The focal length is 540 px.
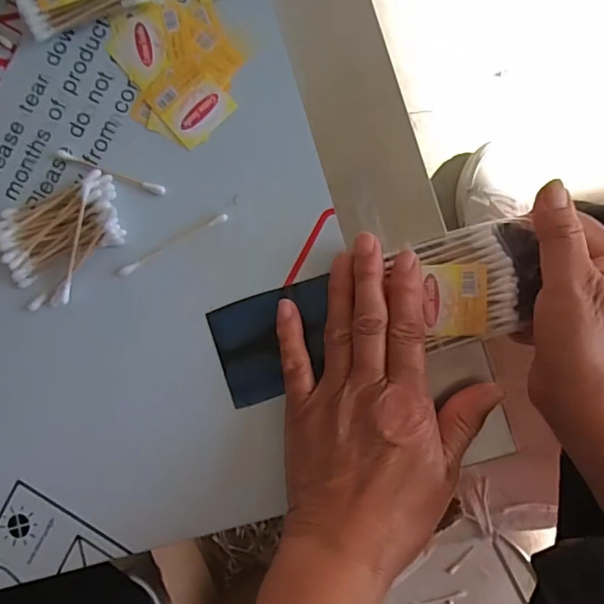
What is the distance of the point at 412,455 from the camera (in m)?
0.266

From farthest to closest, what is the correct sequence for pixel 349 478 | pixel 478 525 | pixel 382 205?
pixel 478 525 > pixel 382 205 > pixel 349 478

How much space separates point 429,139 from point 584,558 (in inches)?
25.06

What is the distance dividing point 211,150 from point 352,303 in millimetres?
128

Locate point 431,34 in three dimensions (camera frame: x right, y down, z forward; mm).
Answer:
(186, -384, 778)

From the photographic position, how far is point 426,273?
0.301 meters

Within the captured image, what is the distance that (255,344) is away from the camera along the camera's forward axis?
1.059 feet

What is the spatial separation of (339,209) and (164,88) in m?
0.130

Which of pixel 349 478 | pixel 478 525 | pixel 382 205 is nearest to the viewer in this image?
pixel 349 478

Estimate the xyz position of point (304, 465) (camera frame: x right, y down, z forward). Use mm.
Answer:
(1, 85, 282)

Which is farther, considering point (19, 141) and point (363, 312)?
point (19, 141)

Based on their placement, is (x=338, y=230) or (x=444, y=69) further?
(x=444, y=69)

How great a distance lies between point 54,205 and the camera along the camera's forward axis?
1.082 feet

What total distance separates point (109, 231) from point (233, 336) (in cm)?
9.6

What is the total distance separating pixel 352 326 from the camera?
11.53 inches

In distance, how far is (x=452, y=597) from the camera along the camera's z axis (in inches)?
28.27

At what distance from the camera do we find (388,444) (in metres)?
0.268

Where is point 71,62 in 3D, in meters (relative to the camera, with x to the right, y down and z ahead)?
(-0.144, -0.150, 0.339)

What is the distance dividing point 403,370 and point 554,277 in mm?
87

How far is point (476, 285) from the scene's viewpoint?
292 mm

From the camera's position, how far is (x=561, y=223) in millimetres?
267

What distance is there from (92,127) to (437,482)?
28.7cm
